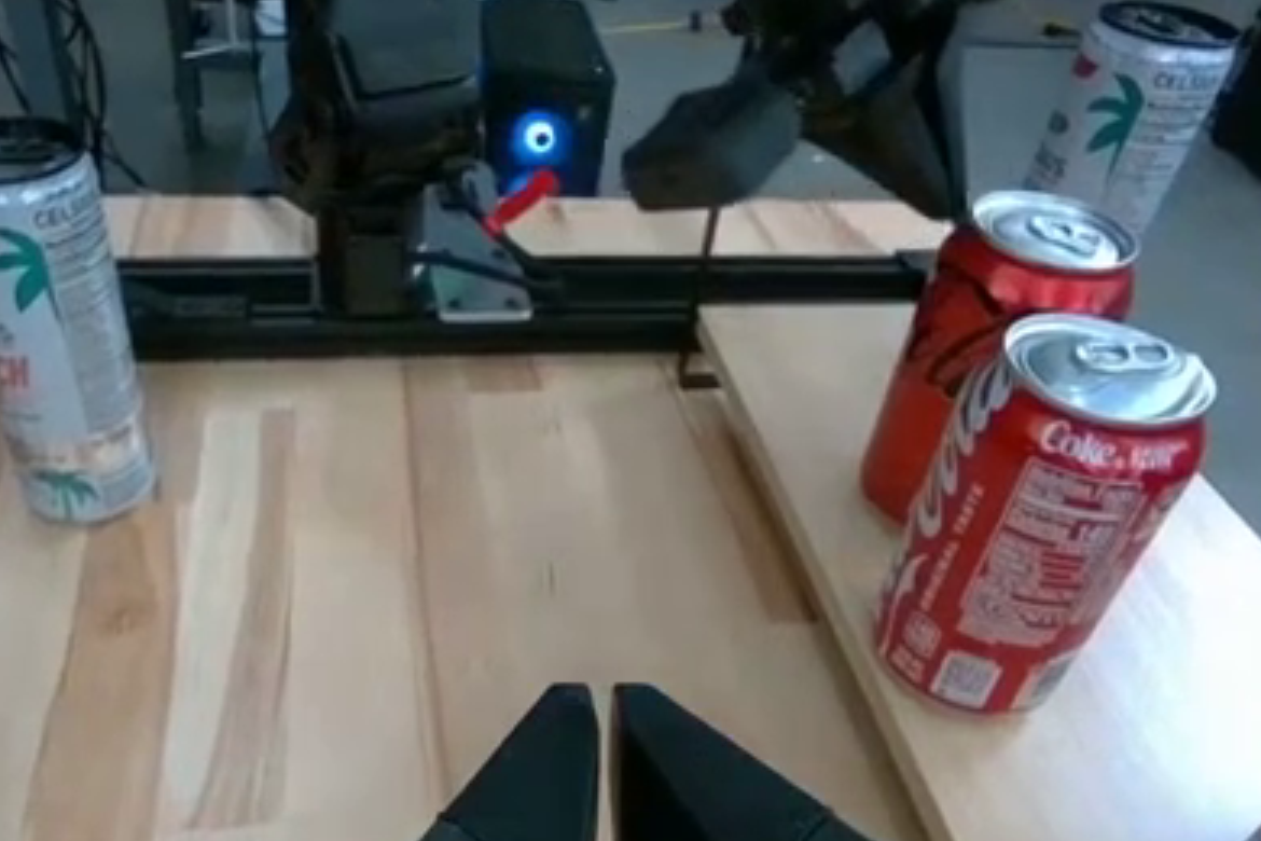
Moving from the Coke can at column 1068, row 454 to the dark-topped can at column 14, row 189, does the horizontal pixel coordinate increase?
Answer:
no
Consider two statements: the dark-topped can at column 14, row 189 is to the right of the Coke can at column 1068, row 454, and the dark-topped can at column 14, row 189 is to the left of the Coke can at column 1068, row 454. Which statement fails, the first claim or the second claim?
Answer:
the first claim
